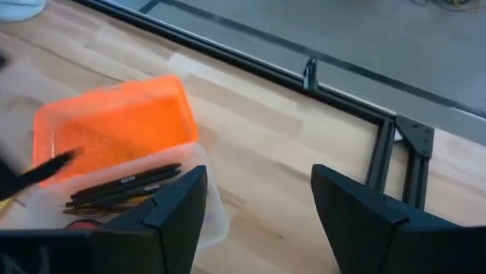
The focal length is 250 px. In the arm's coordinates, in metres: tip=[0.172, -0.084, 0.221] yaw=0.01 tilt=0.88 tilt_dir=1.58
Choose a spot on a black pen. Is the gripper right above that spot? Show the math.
Black pen: at (147, 173)
Spot straight below the gripper: (249, 245)
Gap right in the picture ≈ -0.140 m
Gap up in the picture ≈ 0.087 m
Picture right, in the arm's axes = (cos(yaw), sin(yaw)) = (cos(0.01), sin(0.01)) = (1.000, 0.010)
Picture up, in the arm's axes = (-sin(yaw), cos(yaw)) = (-0.010, 1.000)
Move = gap right × picture right + gap up × picture up = -0.140 × (1.000, 0.010) + 0.087 × (-0.010, 1.000) = (-0.141, 0.086) m
Target = tip + move = (0.172, -0.084) + (-0.141, 0.086) = (0.031, 0.002) m
Distance to move = √((-0.141)² + 0.086²) = 0.165 m
Lined up (within 0.02 m)? 0.165 ≥ 0.02, so no
